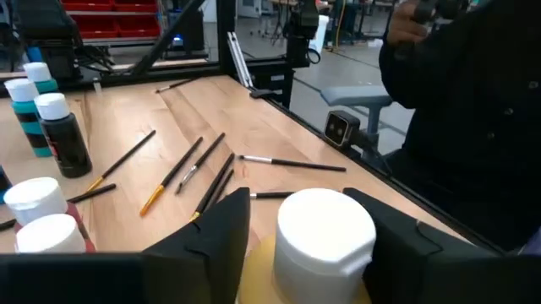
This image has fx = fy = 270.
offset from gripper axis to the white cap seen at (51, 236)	Left by 12.6 centimeters / down by 3.3 centimeters.
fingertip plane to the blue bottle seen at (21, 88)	23.8 centimeters.
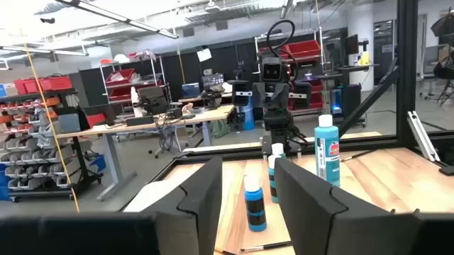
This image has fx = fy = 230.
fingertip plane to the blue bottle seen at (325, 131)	32.0 centimeters.
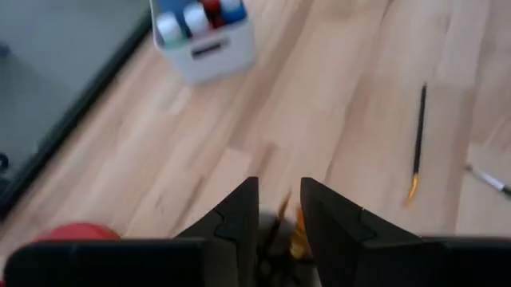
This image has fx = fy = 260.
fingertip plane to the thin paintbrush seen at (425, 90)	24.5 centimeters.
